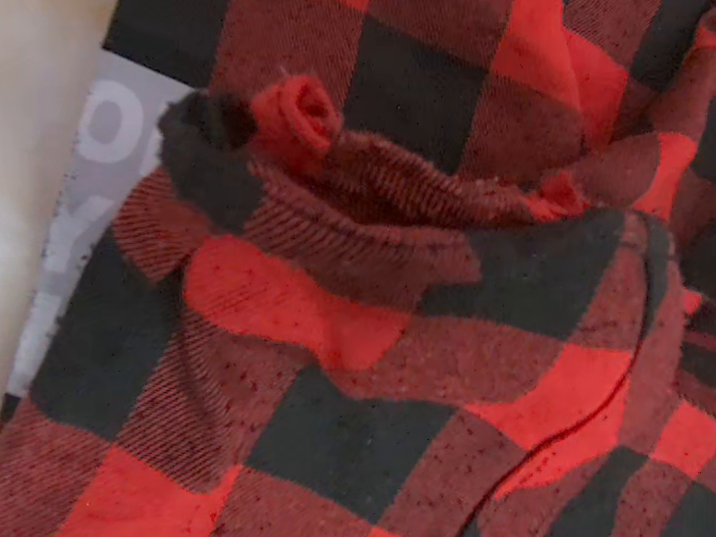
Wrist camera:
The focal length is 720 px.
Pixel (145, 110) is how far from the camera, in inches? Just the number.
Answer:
6.3
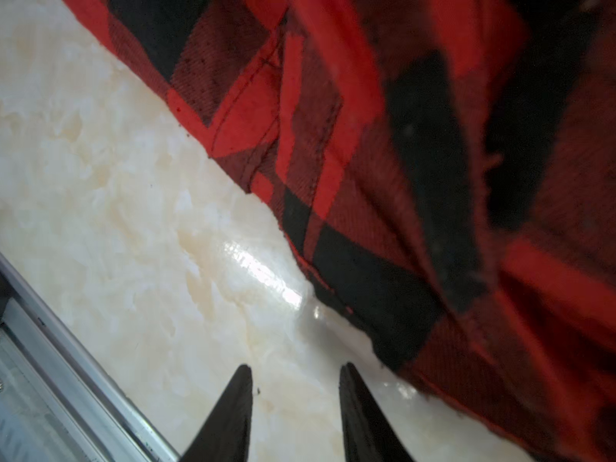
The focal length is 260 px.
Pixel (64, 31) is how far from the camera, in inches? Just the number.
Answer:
6.3
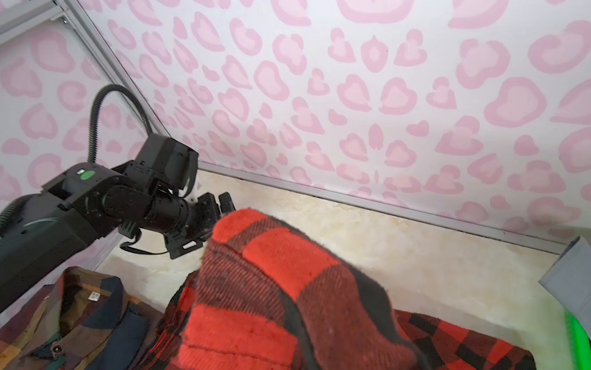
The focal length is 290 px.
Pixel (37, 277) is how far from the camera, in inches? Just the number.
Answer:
13.0
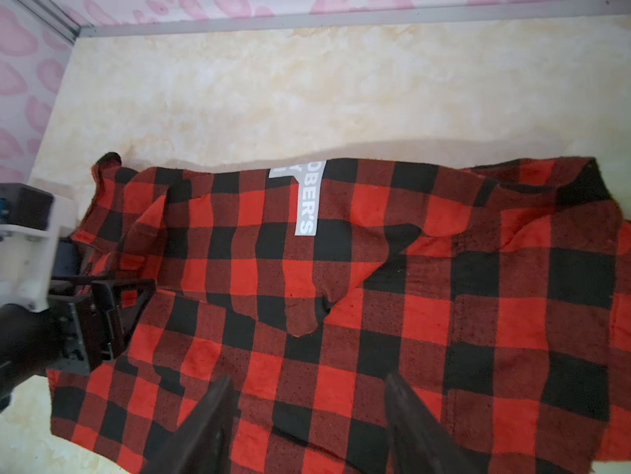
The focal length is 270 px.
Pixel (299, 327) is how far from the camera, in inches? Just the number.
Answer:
10.9
